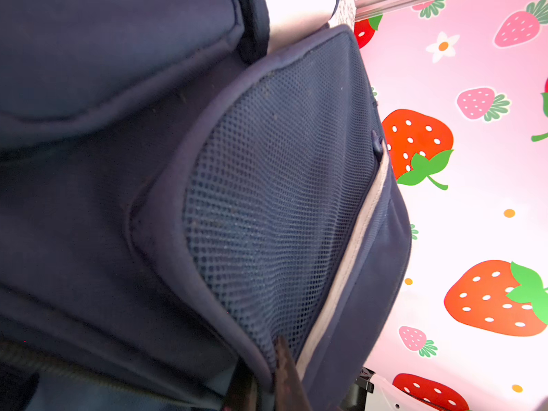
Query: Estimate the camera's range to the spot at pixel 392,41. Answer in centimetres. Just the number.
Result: 64.2
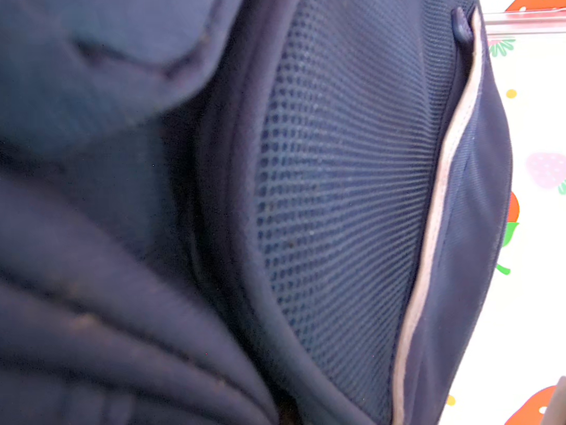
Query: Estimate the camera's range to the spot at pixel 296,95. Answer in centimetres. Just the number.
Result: 6.5
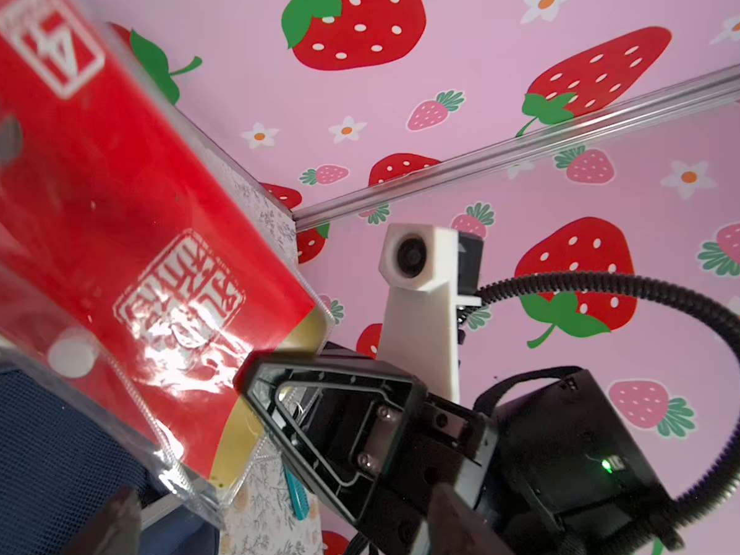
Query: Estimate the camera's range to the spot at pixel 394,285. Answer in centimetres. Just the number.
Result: 22.5
